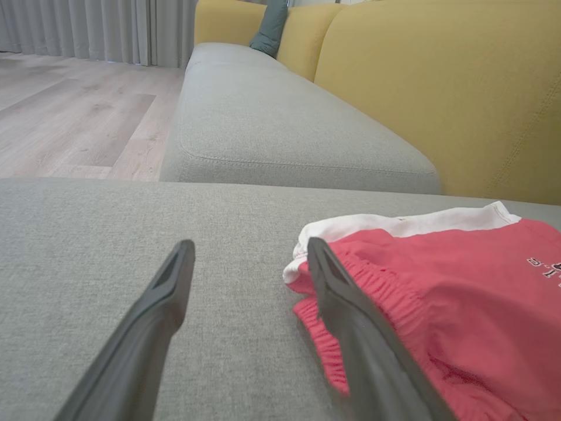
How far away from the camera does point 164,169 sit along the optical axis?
51.8cm

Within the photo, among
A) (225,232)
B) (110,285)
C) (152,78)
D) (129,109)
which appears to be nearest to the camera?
(110,285)

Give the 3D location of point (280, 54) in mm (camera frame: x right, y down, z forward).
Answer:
(-1, -1094, 2039)

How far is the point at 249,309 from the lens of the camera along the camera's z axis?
0.17 metres

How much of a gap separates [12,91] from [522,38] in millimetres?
2430

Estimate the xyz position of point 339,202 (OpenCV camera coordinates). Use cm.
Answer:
(6.6, -0.9, 33.0)

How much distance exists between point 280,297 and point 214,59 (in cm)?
142.7

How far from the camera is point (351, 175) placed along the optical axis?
543mm

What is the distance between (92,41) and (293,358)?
3877mm

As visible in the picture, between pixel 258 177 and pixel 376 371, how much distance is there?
1.446ft

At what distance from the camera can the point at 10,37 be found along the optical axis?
264.4 cm

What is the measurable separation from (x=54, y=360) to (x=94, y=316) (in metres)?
0.03

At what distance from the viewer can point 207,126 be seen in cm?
54.0

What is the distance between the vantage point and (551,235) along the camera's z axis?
0.944ft

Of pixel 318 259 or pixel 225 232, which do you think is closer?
pixel 318 259

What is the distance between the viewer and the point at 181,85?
2.49 m

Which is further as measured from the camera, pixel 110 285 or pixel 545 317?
pixel 110 285

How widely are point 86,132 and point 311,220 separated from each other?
1431mm

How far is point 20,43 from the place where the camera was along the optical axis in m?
2.69

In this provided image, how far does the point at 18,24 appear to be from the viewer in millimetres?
2616

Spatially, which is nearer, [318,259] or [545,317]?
[318,259]

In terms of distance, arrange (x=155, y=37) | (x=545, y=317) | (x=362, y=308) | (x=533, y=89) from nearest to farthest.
(x=362, y=308)
(x=545, y=317)
(x=533, y=89)
(x=155, y=37)

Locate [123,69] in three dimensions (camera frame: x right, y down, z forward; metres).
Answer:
(-1.541, -1.388, 2.676)
